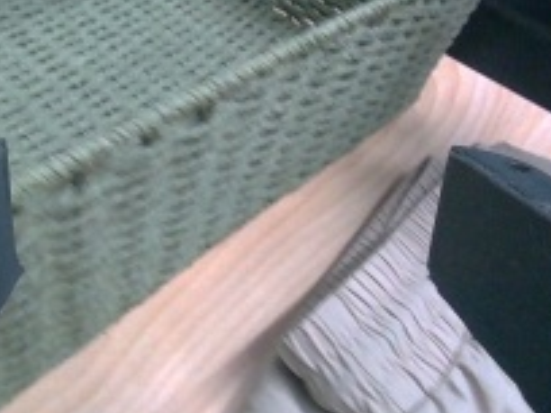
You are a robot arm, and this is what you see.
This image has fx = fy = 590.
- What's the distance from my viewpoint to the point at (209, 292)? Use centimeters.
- 27.5cm
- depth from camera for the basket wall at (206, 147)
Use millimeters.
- 205mm
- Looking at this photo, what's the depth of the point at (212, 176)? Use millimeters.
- 228mm
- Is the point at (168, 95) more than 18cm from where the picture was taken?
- Yep
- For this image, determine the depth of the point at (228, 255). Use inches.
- 11.6in
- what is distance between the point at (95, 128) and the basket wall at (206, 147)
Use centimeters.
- 14.0cm
